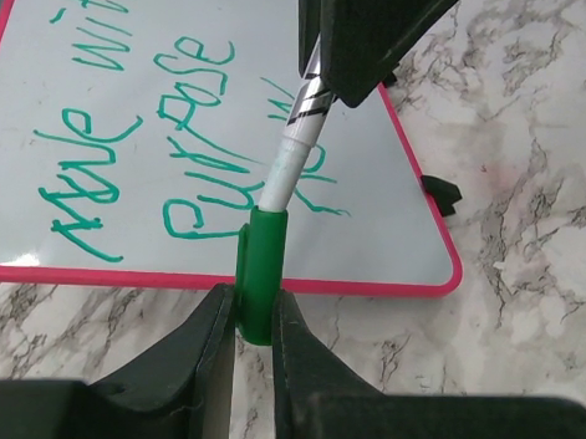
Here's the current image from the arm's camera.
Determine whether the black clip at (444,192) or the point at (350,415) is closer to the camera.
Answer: the point at (350,415)
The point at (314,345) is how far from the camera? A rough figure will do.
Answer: around 10 cm
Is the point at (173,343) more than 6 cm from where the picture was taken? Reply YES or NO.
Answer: YES
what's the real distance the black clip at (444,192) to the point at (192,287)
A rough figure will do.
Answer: around 19 cm
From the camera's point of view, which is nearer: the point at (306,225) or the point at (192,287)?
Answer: the point at (192,287)
